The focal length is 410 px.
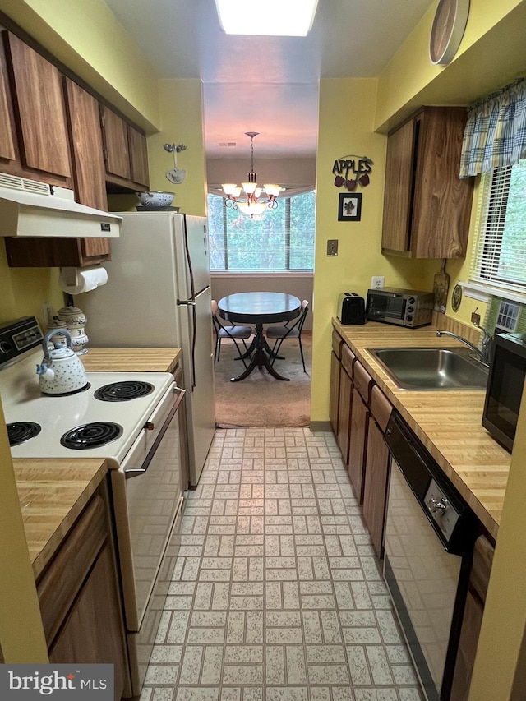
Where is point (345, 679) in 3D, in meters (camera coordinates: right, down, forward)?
(0.29, 1.16, 1.45)

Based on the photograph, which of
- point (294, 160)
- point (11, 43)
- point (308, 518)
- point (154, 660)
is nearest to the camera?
point (11, 43)

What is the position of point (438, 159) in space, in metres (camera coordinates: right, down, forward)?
(0.95, -1.03, 2.23)

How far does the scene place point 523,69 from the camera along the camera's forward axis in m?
1.69

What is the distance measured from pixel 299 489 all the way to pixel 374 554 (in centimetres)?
63

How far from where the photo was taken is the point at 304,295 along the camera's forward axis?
633 centimetres

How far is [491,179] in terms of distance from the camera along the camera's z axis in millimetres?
2125

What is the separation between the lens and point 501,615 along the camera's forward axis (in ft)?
2.44

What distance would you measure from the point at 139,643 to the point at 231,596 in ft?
1.64

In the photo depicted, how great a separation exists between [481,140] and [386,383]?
1.34 meters

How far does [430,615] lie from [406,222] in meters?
1.97

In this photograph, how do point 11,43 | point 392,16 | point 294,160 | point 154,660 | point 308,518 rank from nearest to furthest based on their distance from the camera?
point 11,43, point 154,660, point 392,16, point 308,518, point 294,160

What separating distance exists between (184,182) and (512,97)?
6.16ft

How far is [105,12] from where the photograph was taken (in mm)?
1781

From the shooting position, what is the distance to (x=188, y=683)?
1438mm

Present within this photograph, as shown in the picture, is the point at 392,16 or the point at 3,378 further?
the point at 392,16

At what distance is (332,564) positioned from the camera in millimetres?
1961

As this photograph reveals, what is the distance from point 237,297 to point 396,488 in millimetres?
3697

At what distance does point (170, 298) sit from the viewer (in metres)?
2.20

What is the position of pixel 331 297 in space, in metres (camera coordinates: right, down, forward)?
(0.50, -0.38, 3.00)

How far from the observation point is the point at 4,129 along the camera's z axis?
4.12ft

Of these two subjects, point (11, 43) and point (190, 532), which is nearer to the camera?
point (11, 43)

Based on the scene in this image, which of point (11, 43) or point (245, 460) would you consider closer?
point (11, 43)
